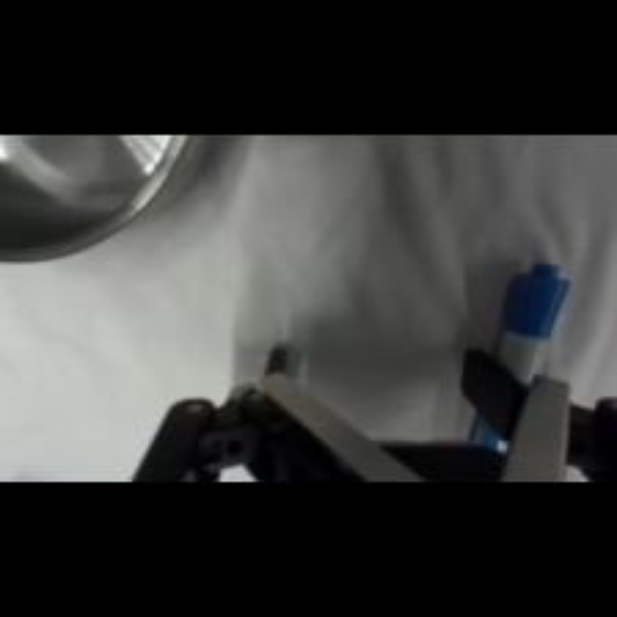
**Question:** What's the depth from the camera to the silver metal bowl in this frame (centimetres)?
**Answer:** 14.3 cm.

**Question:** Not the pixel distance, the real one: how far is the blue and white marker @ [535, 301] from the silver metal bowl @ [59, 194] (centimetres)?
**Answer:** 20.4 cm.

